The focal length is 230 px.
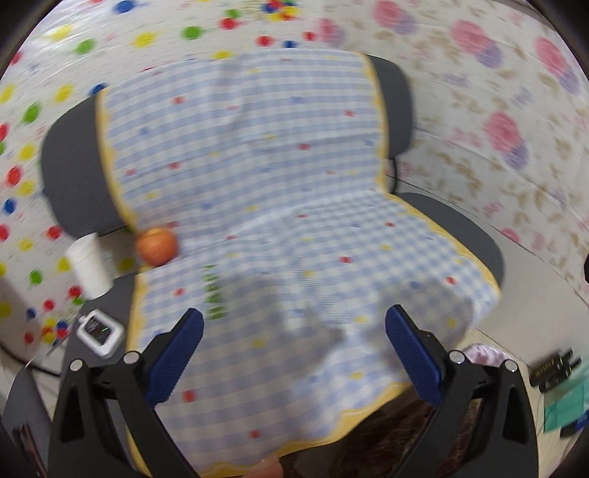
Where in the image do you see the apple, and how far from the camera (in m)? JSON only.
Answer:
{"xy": [156, 245], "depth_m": 0.347}

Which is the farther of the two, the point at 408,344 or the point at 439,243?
the point at 439,243

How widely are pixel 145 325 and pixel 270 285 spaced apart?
200 millimetres

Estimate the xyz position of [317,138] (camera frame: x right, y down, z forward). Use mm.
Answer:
(48, -219, 415)

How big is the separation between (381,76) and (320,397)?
0.618m

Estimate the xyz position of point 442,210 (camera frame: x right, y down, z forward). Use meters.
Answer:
(0.342, -0.086, 0.437)

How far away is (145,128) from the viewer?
281 millimetres

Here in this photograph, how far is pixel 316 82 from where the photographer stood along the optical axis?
1.191 feet

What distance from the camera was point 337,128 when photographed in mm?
416

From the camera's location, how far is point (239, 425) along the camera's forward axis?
172 mm

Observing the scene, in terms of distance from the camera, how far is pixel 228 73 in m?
0.299

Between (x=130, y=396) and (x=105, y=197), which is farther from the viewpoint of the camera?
(x=105, y=197)

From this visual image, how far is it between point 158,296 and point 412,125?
2.183 ft

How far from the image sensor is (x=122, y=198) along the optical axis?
0.313 metres

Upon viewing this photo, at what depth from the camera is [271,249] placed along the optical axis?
38.2cm

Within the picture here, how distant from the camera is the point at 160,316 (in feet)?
0.924

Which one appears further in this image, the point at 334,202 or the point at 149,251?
the point at 334,202

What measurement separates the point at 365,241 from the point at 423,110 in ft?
1.561
